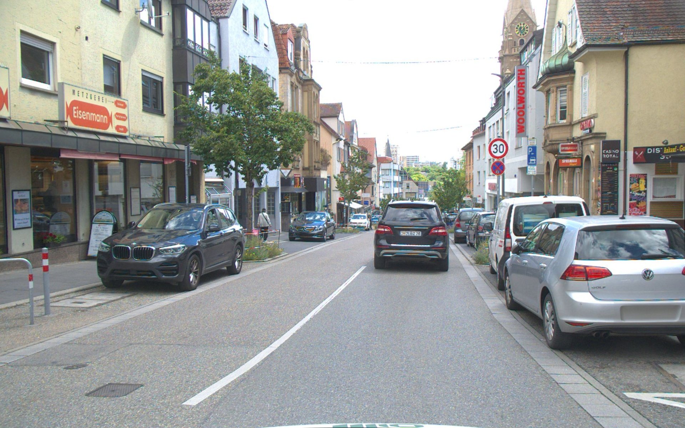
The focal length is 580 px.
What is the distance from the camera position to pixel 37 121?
14.1 meters

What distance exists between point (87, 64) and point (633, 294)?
50.2 ft

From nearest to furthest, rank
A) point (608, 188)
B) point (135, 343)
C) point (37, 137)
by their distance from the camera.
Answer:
1. point (135, 343)
2. point (37, 137)
3. point (608, 188)

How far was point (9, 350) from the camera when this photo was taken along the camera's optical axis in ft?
21.5

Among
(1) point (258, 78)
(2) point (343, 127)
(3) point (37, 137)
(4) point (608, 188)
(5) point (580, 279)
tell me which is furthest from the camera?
(2) point (343, 127)

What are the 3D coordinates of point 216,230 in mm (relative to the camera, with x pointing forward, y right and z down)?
(12548, -2879, 421)

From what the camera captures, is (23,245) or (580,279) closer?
(580,279)

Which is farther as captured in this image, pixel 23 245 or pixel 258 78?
pixel 258 78

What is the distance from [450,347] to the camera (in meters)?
6.59

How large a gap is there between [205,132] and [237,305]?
434 inches

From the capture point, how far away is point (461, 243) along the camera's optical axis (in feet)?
89.5

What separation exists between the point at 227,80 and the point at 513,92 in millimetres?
25886

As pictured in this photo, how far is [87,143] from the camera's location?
14415mm

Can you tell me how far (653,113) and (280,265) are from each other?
50.8ft

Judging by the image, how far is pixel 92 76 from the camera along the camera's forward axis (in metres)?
16.5

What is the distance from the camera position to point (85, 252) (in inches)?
634

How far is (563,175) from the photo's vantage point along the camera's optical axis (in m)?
26.8

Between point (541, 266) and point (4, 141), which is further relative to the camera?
point (4, 141)

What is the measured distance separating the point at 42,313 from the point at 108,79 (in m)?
11.1

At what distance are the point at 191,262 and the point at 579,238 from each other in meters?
7.54

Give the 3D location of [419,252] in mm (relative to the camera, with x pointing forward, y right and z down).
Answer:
(13747, 1696, 955)

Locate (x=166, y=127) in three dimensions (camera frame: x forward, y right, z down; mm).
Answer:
(21058, -6658, -2901)

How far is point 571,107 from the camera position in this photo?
83.4 ft
